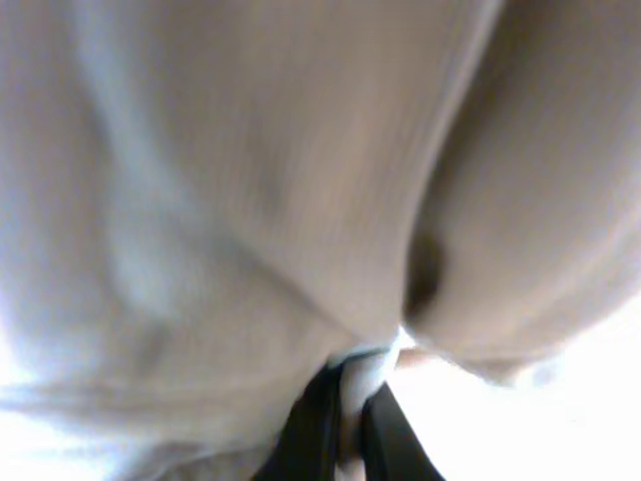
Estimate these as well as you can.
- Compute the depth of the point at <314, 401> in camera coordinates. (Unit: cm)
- 7.7 centimeters.
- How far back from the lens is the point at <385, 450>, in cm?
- 6.0 centimeters.
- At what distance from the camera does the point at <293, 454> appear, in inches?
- 2.4 inches.
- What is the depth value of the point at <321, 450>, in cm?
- 6.1 centimeters.
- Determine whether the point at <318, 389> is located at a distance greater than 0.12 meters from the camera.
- No.
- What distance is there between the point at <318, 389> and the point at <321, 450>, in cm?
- 2.1 centimeters.
